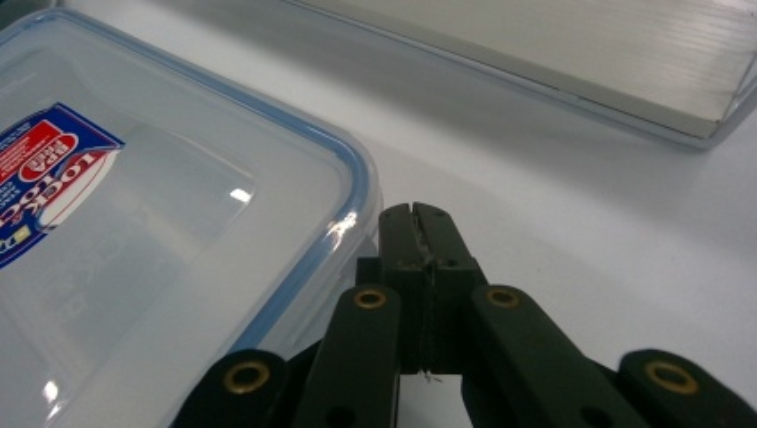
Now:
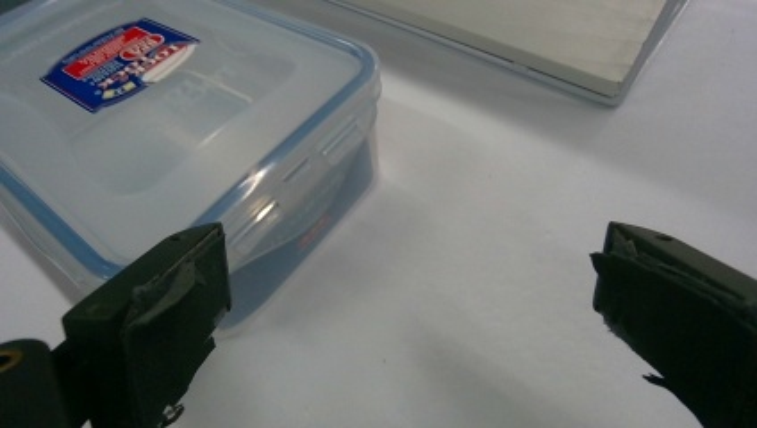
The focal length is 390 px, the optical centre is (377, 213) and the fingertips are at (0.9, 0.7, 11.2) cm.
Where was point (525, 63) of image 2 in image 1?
[577, 92]
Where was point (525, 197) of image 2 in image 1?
[591, 301]
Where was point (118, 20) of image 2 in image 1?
[26, 109]
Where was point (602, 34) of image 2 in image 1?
[686, 45]
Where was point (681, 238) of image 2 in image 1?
out of view
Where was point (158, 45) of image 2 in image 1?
[68, 154]
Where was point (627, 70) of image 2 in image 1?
[728, 101]
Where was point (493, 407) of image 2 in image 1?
out of view
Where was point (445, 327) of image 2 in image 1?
out of view
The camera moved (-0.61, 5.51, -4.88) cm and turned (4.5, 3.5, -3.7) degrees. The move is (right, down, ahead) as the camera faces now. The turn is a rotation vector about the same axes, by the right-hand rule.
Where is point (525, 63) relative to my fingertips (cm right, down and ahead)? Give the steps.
Same point in image 1: (577, 92)
Lens distortion: small
Corrected for the turn = (577, 92) rotated by (-4.5, -3.5, 3.7) degrees = (550, 139)
Shift in y = 139 − 63 = 76 px
Pixels from centre = 139 − 213 = -74 px
Depth = (focal length × move down − pixels from centre × move ahead) / shift = (390 × 5.51 − (-74) × (-4.88)) / 76 = (2148.9 − 361.12) / 76 = 1787.78 / 76 = 23.5 cm
Right of the camera = (x − centre x) × depth / focal length = (525 − 377) × 23.5 / 390 = 8.9 cm
Down from the camera = (y − centre y) × depth / focal length = (63 − 213) × 23.5 / 390 = -9.0 cm
From the fingertips = (right, down, depth) − fingertips = (8.9, -9.0, 23.5) − (0.9, 0.7, 11.2) = (8.0, -9.7, 12.3) cm
Would closing now pinch that exact spot? no
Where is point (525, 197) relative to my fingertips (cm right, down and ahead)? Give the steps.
Same point in image 1: (591, 301)
Lens distortion: small
Corrected for the turn = (591, 301) rotated by (-4.5, -3.5, 3.7) degrees = (558, 343)
Shift in y = 343 − 197 = 146 px
Pixels from centre = 343 − 213 = 130 px
Depth = (focal length × move down − pixels from centre × move ahead) / shift = (390 × 5.51 − 130 × (-4.88)) / 146 = (2148.9 − (-634.4)) / 146 = 2783.3 / 146 = 19.1 cm
Right of the camera = (x − centre x) × depth / focal length = (525 − 377) × 19.1 / 390 = 7.2 cm
Down from the camera = (y − centre y) × depth / focal length = (197 − 213) × 19.1 / 390 = -0.8 cm
From the fingertips = (right, down, depth) − fingertips = (7.2, -0.8, 19.1) − (0.9, 0.7, 11.2) = (6.3, -1.5, 7.9) cm
Would closing now pinch that exact spot? no
